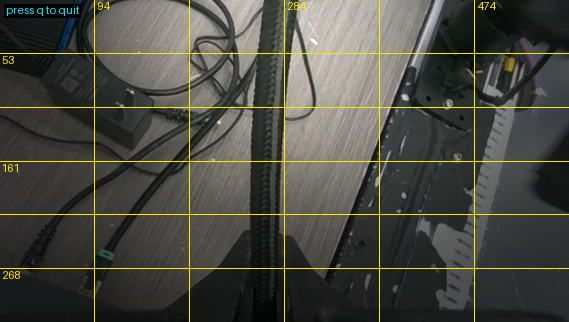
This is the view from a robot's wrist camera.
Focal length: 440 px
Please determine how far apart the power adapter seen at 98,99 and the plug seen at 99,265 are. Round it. 0.12 m
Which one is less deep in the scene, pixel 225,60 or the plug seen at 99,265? The plug seen at 99,265
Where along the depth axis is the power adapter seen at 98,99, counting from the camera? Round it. 0.30 m
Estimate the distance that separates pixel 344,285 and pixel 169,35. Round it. 0.26 m
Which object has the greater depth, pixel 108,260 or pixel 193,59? Pixel 193,59
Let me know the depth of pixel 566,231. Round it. 0.45 m
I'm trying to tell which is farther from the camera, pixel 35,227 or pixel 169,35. Pixel 169,35
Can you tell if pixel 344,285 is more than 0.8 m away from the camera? No
